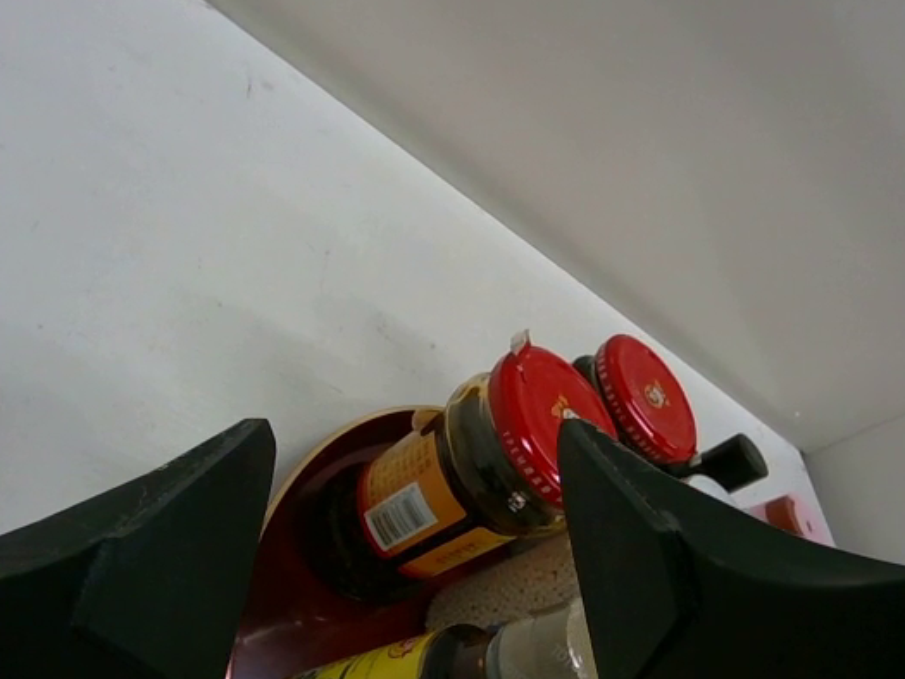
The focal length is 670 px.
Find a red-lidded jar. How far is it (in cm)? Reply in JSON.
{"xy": [468, 486], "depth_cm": 24.1}
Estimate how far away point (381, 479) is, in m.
0.275
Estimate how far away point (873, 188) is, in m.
0.618
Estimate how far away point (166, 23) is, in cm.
43.6
